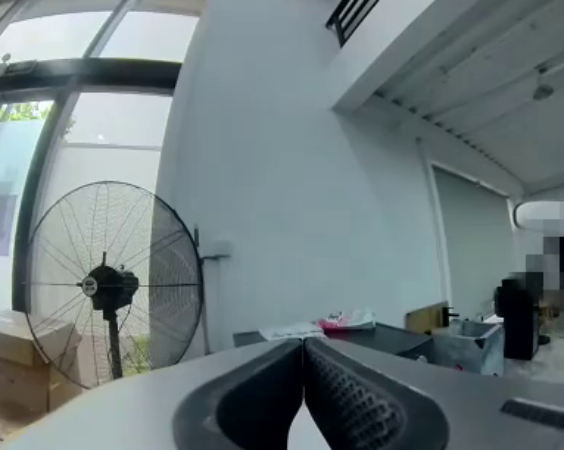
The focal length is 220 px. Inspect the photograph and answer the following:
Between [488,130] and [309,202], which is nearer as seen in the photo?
[309,202]

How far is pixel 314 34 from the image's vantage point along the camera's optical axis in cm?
198.8

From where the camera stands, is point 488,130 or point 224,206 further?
point 488,130

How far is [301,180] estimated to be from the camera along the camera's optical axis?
1.510 m

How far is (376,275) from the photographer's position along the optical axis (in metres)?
1.582

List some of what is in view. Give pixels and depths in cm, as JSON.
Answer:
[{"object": "black pedestal fan", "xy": [109, 286], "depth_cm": 74.4}]

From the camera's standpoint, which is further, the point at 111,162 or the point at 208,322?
the point at 111,162

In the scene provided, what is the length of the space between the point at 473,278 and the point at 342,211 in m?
2.445

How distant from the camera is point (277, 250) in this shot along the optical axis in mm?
1338

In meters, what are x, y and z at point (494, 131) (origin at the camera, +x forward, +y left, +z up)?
(2.130, -2.823, 1.300)

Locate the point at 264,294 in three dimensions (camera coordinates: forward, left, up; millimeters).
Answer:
(1250, 105, -402)

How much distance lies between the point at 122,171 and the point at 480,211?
4586 millimetres

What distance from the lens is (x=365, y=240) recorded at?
161.2 centimetres

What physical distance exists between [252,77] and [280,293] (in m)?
1.598

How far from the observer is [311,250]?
4.667ft

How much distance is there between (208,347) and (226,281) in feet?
1.183

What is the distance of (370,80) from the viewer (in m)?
1.504

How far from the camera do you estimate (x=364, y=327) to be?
808 mm
